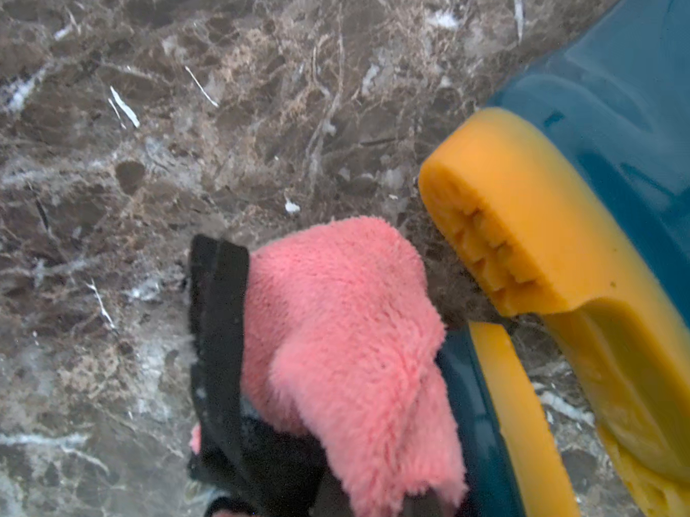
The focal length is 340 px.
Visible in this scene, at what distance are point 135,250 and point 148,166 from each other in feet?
0.13

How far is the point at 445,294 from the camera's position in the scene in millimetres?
157

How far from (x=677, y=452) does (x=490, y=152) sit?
9.7 cm

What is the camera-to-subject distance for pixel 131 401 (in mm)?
177

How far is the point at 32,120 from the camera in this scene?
0.20 meters

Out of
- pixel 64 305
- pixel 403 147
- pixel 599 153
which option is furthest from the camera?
pixel 64 305

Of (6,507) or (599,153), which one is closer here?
(599,153)

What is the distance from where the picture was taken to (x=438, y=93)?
0.16 m

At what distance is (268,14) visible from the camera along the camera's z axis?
0.596ft

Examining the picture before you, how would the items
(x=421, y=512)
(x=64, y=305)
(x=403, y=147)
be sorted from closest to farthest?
(x=421, y=512) < (x=403, y=147) < (x=64, y=305)

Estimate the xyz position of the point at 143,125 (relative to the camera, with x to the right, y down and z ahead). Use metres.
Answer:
(-0.103, -0.065, 0.187)

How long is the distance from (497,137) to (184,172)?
0.15m

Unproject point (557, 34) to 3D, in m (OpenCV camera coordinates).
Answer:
(0.106, -0.103, 0.157)

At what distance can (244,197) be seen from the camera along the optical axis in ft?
0.58

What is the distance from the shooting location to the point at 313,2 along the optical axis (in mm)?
178

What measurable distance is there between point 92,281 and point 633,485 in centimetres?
25.4

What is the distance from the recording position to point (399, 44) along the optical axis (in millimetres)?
169

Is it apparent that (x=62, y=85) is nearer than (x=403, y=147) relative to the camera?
No

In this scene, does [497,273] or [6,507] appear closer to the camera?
[497,273]

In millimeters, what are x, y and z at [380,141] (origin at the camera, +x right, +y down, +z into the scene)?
(18, -54, 167)

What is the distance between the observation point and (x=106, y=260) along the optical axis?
0.18 m

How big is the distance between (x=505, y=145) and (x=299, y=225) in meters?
0.10

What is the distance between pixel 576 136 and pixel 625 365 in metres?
0.07
